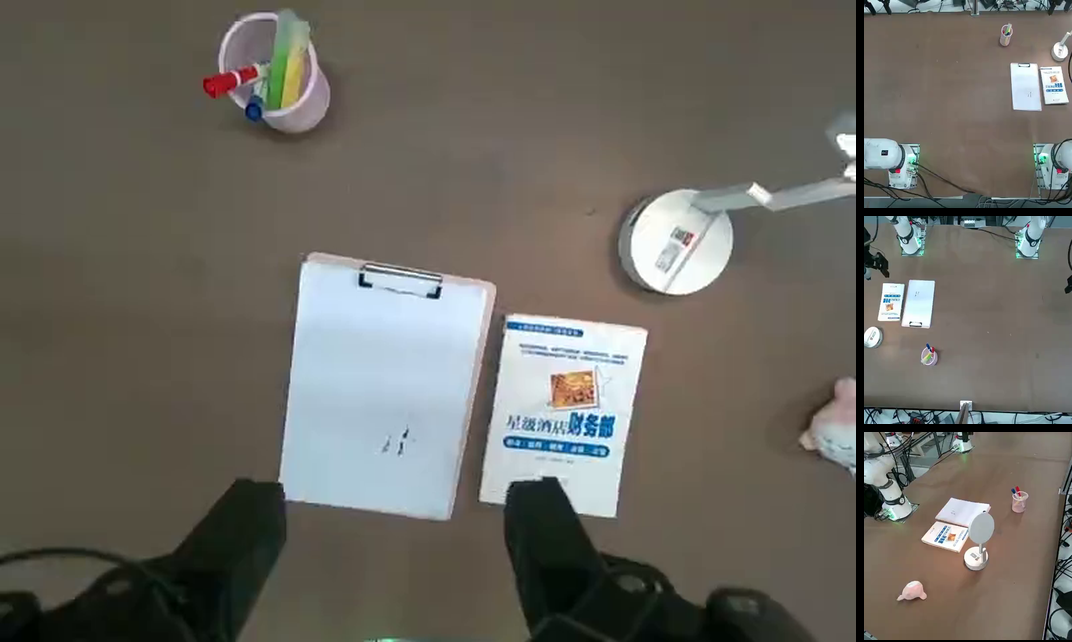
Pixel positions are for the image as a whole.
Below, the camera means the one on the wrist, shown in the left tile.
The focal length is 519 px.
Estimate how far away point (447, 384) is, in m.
0.62
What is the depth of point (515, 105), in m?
0.58
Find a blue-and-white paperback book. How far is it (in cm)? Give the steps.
Pixel: (564, 415)
Edges: (494, 405), (629, 424)
Apparent size = sqrt((629 - 494)^2 + (424 - 405)^2) = 136 px
Actual size: about 16.8 cm
Depth = focal length * actual size / apparent size = 519 * 16.8 / 136 = 64.1 cm
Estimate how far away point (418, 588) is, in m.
0.68
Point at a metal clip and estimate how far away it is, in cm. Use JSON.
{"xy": [400, 274], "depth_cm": 59.8}
